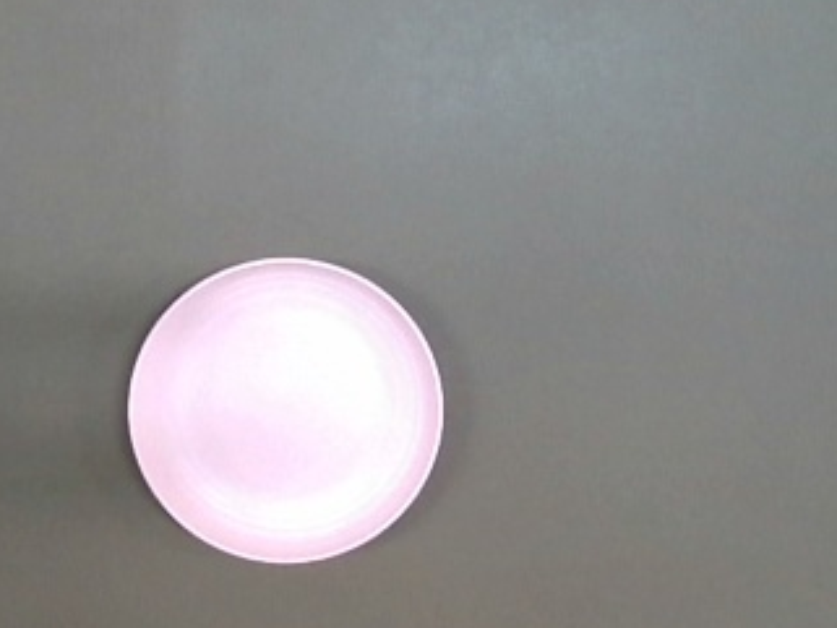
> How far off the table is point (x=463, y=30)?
~0 mm.
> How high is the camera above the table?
~639 mm.
